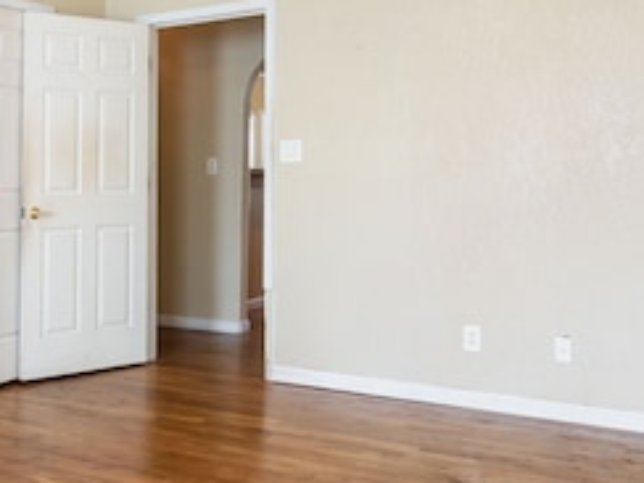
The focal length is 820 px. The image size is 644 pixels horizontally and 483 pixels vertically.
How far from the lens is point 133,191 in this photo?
4.87 metres

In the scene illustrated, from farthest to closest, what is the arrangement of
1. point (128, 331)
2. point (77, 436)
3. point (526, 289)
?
point (128, 331), point (526, 289), point (77, 436)

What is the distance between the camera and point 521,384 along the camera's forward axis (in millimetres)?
4158

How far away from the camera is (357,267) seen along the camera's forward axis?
175 inches

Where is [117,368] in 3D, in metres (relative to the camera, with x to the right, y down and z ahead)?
(-1.23, 0.76, 4.80)

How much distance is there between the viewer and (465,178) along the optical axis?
422 cm

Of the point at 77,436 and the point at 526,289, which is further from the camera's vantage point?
the point at 526,289

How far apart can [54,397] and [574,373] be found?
2519 mm

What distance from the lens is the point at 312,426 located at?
3793 millimetres

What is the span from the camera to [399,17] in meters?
4.33

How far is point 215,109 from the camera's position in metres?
6.26

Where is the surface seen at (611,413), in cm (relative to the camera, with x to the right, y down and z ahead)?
(125, 77, 401)

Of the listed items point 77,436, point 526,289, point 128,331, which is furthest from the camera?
point 128,331

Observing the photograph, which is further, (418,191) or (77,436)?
(418,191)

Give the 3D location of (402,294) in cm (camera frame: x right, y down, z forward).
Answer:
(38, 27, 436)

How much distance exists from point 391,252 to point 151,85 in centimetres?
180

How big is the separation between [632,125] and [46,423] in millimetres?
2936

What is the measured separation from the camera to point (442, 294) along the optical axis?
4.28 meters

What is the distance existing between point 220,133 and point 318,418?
296 centimetres

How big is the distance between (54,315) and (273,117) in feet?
5.45

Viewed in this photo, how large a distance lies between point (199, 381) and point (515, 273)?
5.79 feet

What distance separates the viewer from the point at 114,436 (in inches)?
137
